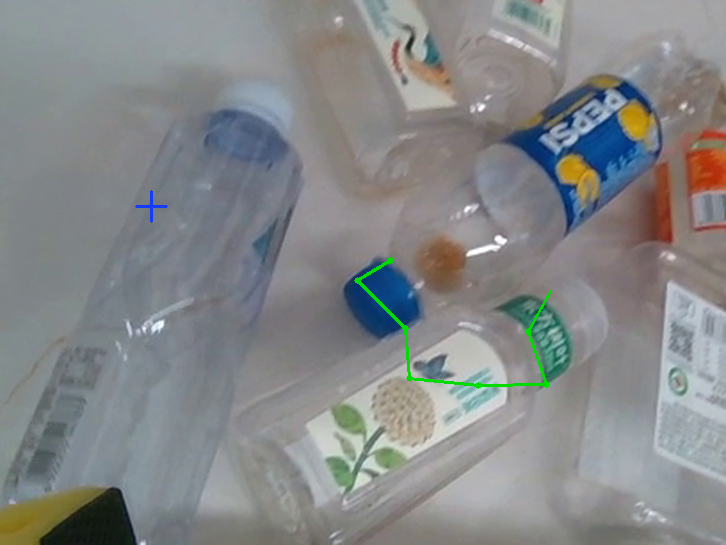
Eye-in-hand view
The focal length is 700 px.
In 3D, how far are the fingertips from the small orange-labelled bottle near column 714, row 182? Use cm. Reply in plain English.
The small orange-labelled bottle near column 714, row 182 is 31.4 cm away.
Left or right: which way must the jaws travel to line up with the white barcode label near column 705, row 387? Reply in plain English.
For the white barcode label near column 705, row 387, it's right.
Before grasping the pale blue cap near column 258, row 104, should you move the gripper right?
No.
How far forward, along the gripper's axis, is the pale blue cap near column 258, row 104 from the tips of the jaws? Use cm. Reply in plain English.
It's 20.8 cm.
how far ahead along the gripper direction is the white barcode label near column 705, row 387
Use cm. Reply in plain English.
I'd say 18.9 cm.
